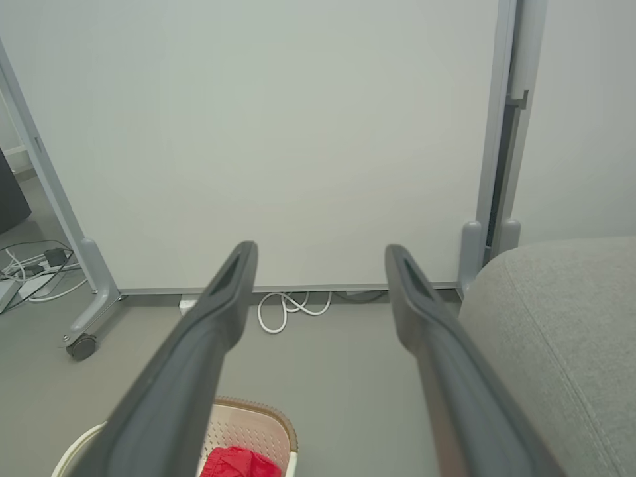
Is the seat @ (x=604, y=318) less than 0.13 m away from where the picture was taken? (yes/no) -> no
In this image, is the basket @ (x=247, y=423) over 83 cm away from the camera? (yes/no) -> no
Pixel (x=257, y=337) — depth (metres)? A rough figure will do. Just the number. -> 0.81
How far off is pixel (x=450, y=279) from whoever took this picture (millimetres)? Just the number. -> 781
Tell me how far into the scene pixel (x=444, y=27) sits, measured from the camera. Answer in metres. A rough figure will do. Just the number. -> 0.54
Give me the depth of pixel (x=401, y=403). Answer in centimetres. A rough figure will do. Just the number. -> 61
